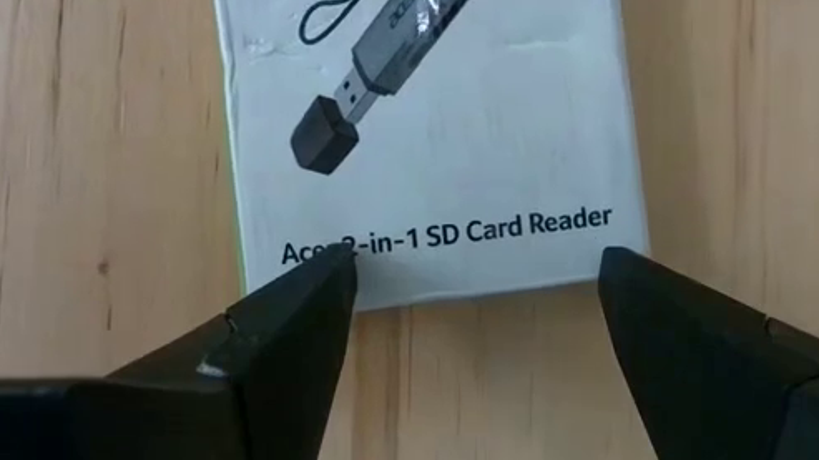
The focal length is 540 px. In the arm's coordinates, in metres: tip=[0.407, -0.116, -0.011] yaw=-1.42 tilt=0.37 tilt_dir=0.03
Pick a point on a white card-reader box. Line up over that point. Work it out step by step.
White card-reader box: pixel (427, 85)
Spot straight below the gripper: (488, 275)
Error right in the image ≈ -0.011 m
Error up in the image ≈ 0.039 m
Image right, in the arm's axes = (cos(yaw), sin(yaw)) = (cos(-1.42), sin(-1.42)) = (0.150, -0.989)
Image up, in the arm's axes = (-sin(yaw), cos(yaw)) = (0.989, 0.150)
Move = error right × image right + error up × image up = -0.011 × (0.150, -0.989) + 0.039 × (0.989, 0.150) = (0.037, 0.017) m
Goal = tip + move = (0.407, -0.116) + (0.037, 0.017) = (0.444, -0.099) m
Length of the move = √(0.037² + 0.017²) = 0.041 m
Lined up to begin with (within 0.02 m)? 0.041 ≥ 0.02, so no
